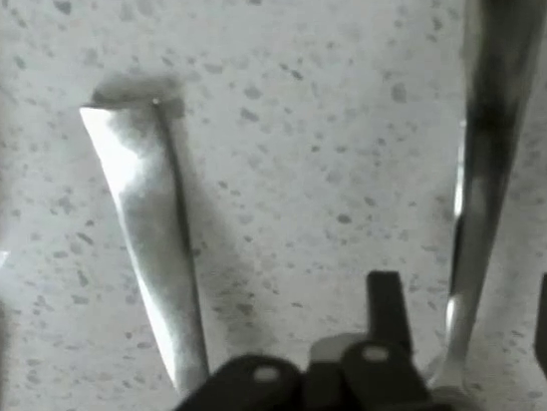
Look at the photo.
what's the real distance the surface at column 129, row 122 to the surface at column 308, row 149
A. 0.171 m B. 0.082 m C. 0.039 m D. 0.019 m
C
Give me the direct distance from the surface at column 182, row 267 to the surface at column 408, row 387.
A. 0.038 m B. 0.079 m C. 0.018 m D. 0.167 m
B
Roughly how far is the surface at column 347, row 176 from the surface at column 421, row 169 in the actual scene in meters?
0.017 m
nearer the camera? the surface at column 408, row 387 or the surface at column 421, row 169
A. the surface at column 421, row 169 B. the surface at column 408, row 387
B
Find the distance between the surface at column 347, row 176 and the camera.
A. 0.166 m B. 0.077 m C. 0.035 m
A
